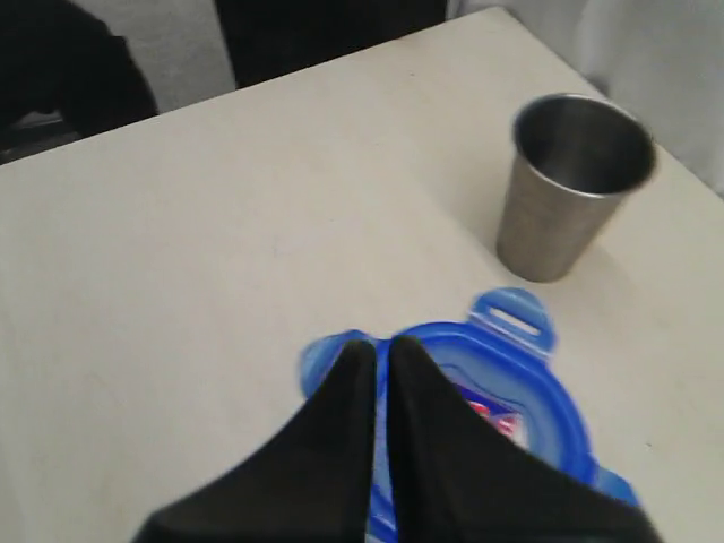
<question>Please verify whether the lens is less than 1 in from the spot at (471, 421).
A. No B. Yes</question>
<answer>A</answer>
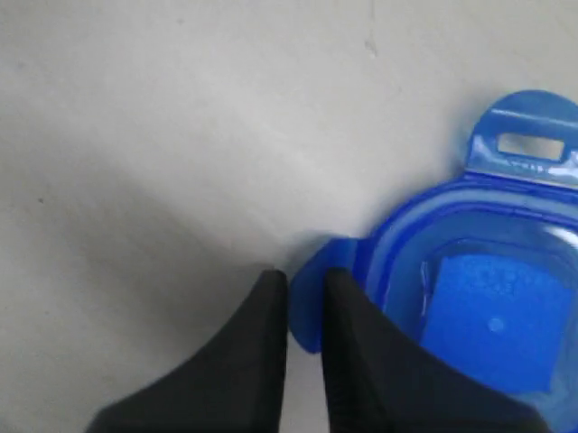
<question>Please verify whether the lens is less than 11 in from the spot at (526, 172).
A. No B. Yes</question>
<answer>B</answer>
